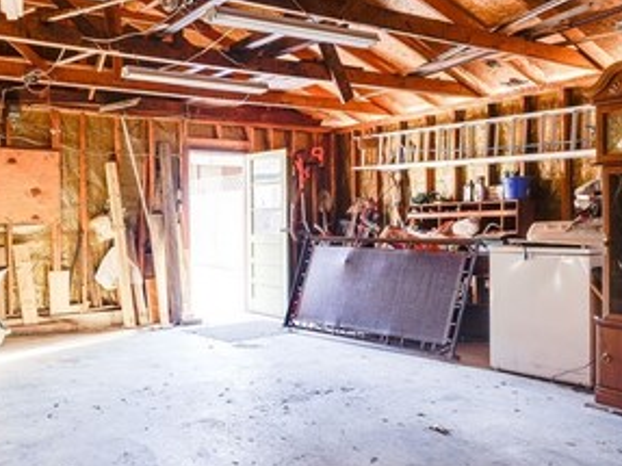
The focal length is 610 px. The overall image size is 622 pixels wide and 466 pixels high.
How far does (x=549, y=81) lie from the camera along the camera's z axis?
732 cm

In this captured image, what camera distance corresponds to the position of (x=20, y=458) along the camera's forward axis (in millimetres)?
3147

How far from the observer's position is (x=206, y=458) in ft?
10.8

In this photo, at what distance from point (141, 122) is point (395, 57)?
329 cm

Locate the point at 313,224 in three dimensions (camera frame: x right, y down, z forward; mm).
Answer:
(-29, -123, 9111)

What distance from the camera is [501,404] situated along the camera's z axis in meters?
4.64

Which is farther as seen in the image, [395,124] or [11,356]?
[395,124]

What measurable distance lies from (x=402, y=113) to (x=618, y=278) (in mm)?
4497

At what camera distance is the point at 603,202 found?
190 inches

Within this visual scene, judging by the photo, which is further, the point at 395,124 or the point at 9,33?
the point at 395,124

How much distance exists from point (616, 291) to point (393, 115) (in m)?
4.59

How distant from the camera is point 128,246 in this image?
769cm

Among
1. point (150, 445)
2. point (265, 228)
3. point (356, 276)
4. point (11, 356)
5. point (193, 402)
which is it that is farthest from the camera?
point (265, 228)

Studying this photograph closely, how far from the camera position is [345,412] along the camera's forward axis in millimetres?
4246

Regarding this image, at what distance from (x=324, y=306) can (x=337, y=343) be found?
68cm

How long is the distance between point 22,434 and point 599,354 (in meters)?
3.96

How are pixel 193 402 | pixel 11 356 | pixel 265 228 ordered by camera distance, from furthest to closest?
pixel 265 228 → pixel 11 356 → pixel 193 402

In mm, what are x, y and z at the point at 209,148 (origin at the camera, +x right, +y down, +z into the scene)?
(-1488, -1198, 8596)

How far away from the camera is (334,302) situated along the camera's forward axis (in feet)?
23.6

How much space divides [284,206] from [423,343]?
301cm

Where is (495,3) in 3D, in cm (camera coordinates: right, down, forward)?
(167, -215, 614)

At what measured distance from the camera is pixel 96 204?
24.8 feet

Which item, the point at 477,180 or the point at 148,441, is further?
the point at 477,180
